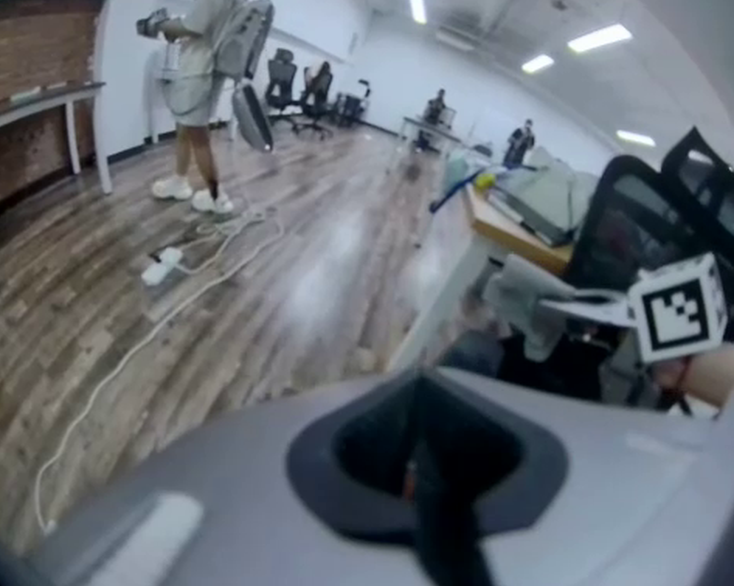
Give me the depth of the spot at 376,185. Measure in m. Answer in JSON.
=> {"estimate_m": 2.34}
For my depth test, please say which of the spot at 382,251 and the spot at 267,343 is the farther object. Answer in JSON.
=> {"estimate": "spot at 382,251"}
What's the distance to the spot at 523,242 from the camera position (m)? Answer in JSON.
=> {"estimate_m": 0.37}
Distance of the spot at 464,51 relative to the spot at 376,185 (m)? Answer in JSON.
=> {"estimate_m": 4.57}
